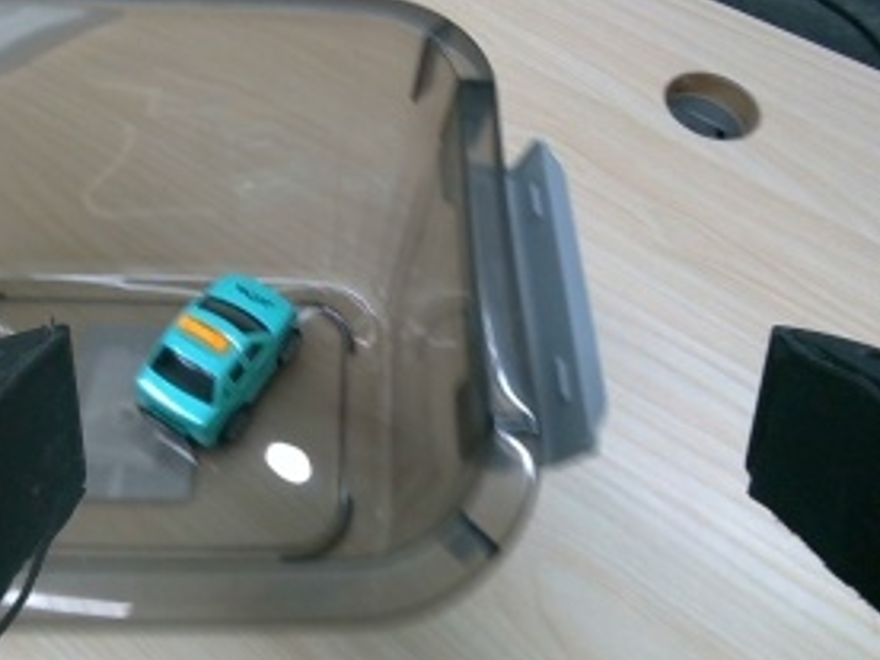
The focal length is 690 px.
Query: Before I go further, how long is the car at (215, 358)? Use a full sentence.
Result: The overall length of the car at (215, 358) works out to 6.5cm.
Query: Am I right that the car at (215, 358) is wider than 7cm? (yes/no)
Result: No
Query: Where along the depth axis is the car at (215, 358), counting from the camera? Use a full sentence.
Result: From where the picture was taken, the car at (215, 358) is about 24.8cm away.
